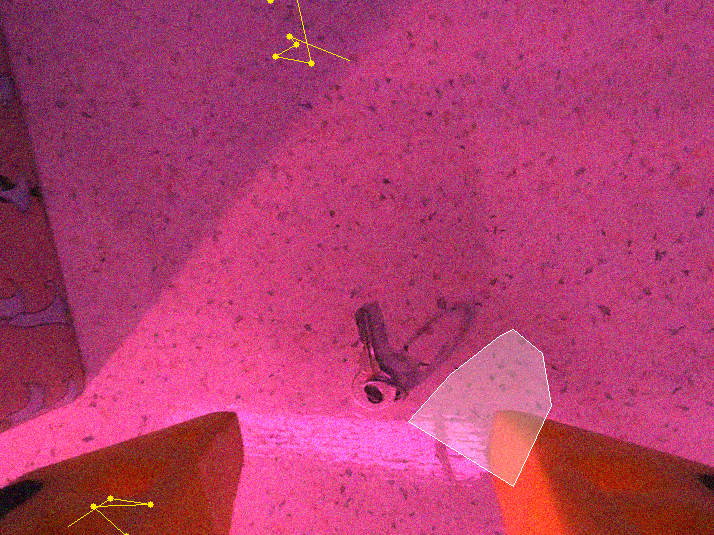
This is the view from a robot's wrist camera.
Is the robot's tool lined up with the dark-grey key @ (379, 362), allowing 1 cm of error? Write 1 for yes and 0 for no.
0

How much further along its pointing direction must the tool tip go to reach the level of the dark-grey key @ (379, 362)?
That'd be 5.2 cm.

